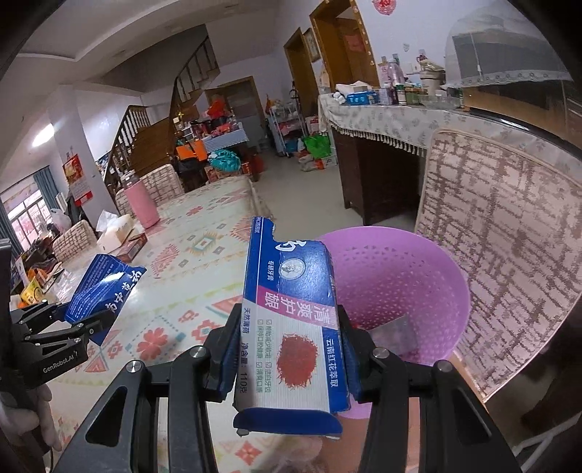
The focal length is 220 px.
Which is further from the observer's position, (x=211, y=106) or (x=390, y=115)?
(x=211, y=106)

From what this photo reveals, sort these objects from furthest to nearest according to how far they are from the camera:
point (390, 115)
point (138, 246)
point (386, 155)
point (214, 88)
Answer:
1. point (214, 88)
2. point (386, 155)
3. point (390, 115)
4. point (138, 246)

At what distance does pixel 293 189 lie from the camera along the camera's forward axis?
251.1cm

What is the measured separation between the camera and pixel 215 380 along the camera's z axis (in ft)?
0.215

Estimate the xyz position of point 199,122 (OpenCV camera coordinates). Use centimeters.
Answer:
(-132.6, -195.3, 278.2)

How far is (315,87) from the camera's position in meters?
2.859

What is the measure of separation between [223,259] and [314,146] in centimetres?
291.2

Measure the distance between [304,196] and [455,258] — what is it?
2.035 meters

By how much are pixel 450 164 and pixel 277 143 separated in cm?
394.0

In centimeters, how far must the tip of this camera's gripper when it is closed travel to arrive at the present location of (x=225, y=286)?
18.2

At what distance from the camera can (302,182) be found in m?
2.646

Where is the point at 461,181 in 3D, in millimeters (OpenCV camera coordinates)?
(320, -128, 304)

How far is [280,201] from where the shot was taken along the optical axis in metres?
2.318

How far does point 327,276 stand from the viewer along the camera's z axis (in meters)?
0.113

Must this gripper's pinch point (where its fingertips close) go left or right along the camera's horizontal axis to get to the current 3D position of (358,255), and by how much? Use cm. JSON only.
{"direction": "right", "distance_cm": 9.9}

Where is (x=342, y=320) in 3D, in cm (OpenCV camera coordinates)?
(2.6, 3.2, 9.8)

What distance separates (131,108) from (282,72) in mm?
3448

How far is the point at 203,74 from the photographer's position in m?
3.442

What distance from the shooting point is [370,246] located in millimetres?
292

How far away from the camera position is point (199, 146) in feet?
8.336

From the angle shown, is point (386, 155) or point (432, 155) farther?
point (386, 155)

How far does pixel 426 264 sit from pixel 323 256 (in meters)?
0.202

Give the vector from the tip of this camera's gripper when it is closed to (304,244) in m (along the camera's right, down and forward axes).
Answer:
(0.009, -0.040, 0.000)

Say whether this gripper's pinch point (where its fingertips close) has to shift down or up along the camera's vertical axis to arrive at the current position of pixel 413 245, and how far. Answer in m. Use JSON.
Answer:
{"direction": "up", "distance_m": 0.044}

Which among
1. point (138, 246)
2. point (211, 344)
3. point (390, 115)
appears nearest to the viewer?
point (211, 344)

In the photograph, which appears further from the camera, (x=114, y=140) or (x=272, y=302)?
(x=114, y=140)

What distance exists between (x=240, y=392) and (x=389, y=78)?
4.028 ft
